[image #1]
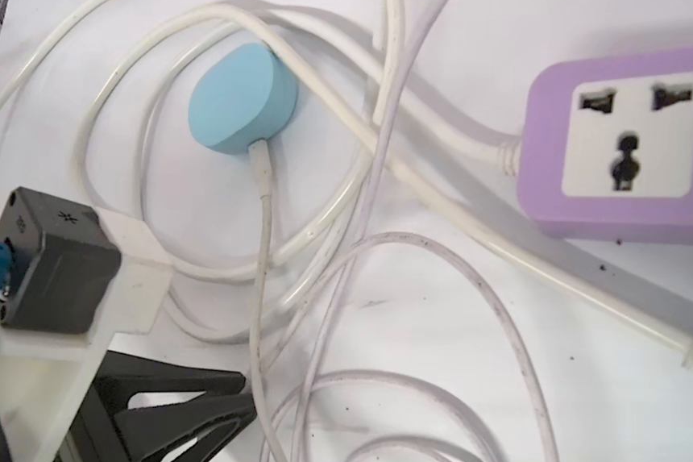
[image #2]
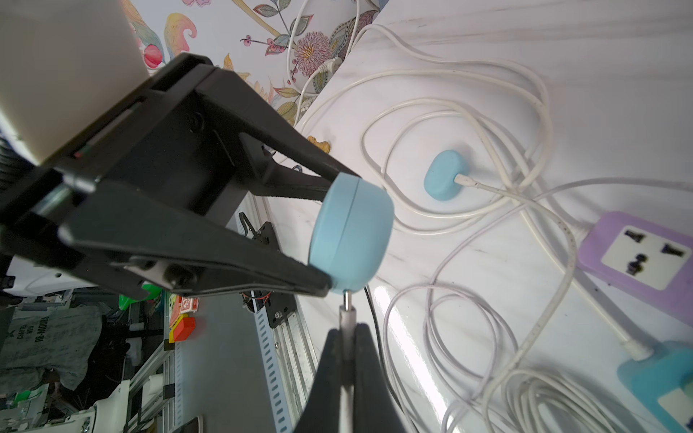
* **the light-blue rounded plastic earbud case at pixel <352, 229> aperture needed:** 26 millimetres
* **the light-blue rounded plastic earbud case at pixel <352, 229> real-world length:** 39 millimetres
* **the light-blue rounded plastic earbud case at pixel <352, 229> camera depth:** 81 millimetres
